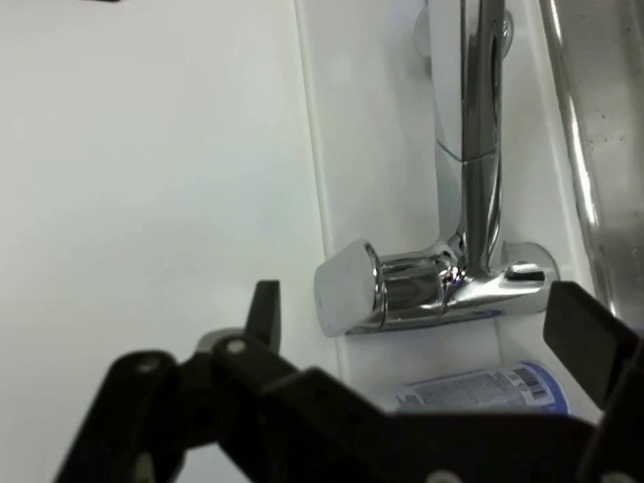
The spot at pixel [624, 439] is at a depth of 8 cm.
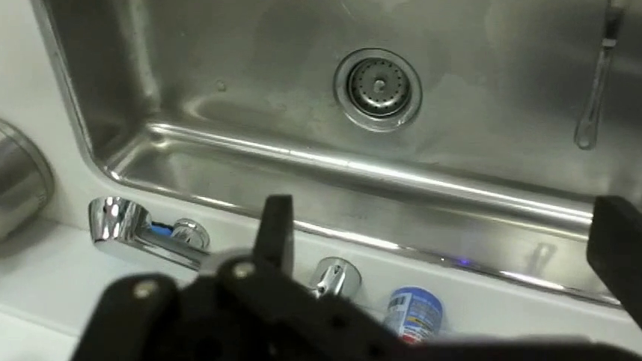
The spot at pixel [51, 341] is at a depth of 71 cm.
